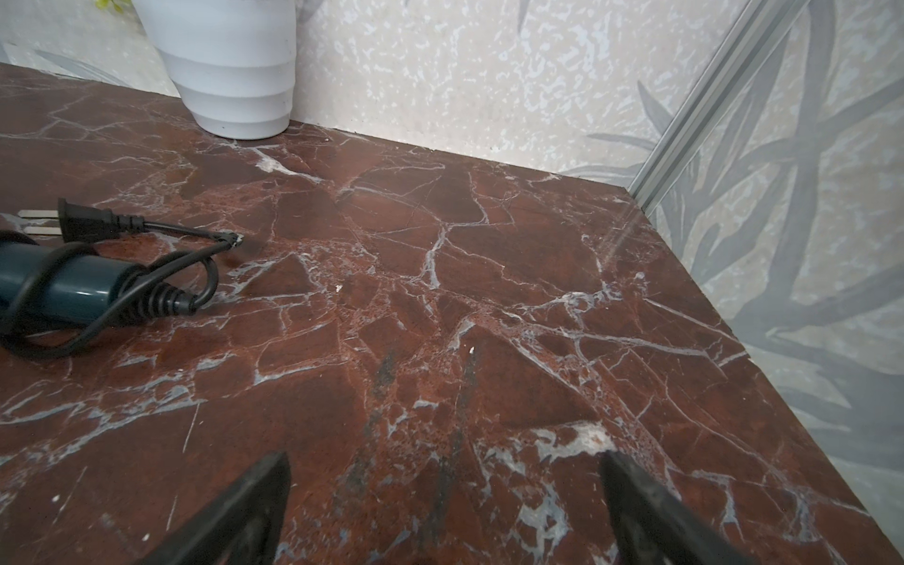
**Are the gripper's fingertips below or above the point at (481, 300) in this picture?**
below

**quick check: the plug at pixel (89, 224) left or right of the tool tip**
left

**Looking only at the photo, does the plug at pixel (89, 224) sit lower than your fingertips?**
no

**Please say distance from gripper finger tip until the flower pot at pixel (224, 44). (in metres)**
0.337

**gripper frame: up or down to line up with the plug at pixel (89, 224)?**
up

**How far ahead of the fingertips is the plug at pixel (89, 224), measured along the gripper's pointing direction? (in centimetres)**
13.1

